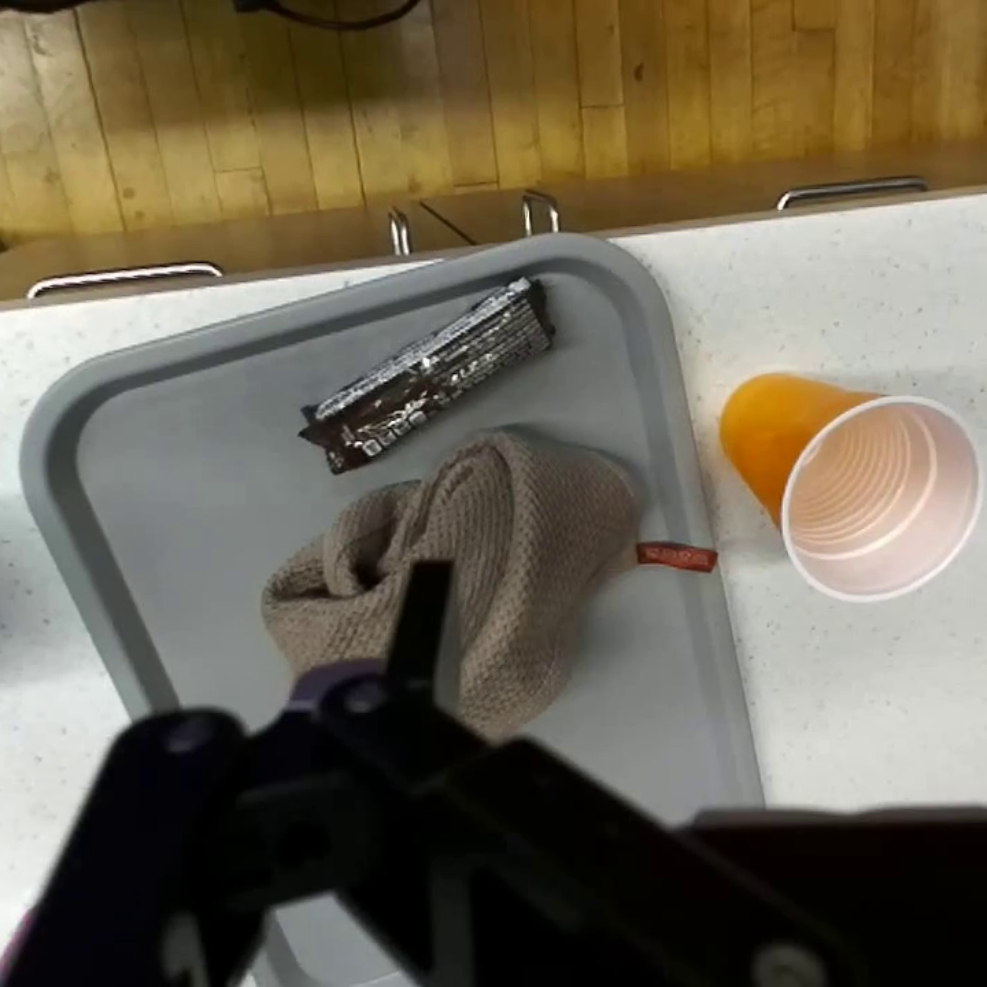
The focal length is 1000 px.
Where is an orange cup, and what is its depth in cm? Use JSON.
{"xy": [856, 461], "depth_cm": 48.3}
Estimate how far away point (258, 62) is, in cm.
119.6
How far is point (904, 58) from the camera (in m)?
1.34
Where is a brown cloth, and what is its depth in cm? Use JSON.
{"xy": [521, 512], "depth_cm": 43.8}
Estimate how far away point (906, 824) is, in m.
0.09
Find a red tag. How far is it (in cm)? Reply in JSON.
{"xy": [661, 553], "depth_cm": 52.5}
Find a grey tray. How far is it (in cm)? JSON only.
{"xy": [180, 484], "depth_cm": 47.0}
